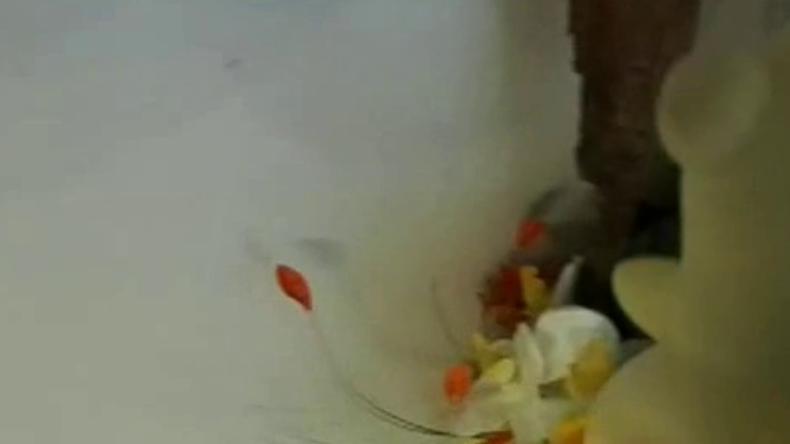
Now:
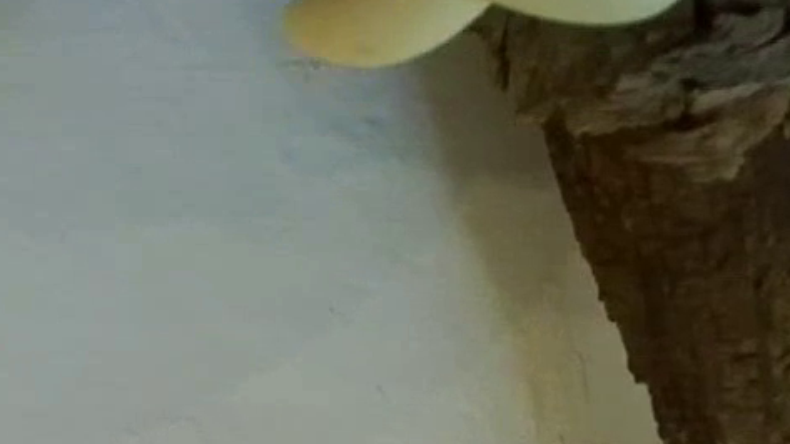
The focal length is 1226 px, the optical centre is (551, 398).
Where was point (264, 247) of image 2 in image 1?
out of view
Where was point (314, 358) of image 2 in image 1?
[402, 5]
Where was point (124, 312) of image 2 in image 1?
out of view
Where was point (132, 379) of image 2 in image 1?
out of view
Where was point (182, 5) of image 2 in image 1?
out of view
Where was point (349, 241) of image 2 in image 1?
out of view
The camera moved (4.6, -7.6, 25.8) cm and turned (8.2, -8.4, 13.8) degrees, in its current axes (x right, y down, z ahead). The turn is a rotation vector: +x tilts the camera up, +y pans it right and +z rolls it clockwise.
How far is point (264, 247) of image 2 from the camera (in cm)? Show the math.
Match in image 1: out of view, so can't triangulate
Depth by eye: about 30.6 cm
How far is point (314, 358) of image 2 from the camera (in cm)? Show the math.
Match in image 1: (402, 5)
Lens distortion: small
Without the rotation = (402, 5) rotated by (-8.2, 8.4, -13.8) degrees = (518, 216)
Disparity in x = 518 - 314 = 204 px
Pixels from centre = 518 - 551 = -33 px
Depth = (focal length * move right - pixels from centre * move ahead) / disparity = (1226 * 4.6 - (-33) * 25.8) / 204 = (5639.6 - (-851.4)) / 204 = 6491 / 204 = 31.8 cm
